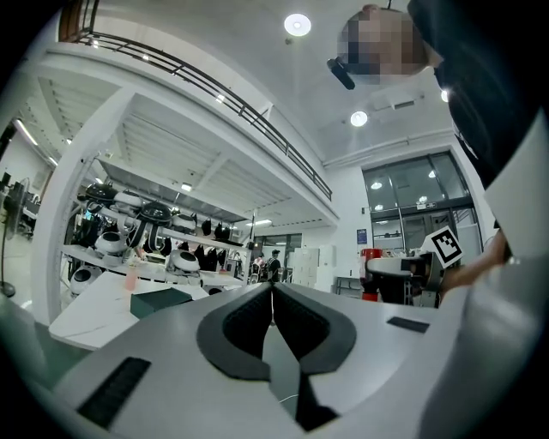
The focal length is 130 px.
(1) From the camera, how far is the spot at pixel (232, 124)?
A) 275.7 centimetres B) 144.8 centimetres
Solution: B
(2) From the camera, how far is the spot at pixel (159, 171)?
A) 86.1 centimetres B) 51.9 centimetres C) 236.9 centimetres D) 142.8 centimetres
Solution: C
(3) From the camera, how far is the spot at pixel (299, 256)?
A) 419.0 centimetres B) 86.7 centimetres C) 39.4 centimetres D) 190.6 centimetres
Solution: A
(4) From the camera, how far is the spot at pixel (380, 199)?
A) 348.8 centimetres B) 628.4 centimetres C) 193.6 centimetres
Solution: A
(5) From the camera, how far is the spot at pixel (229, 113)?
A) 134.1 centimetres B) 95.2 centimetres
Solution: A
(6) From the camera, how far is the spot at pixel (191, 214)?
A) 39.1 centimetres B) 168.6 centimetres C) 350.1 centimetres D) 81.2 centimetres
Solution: B
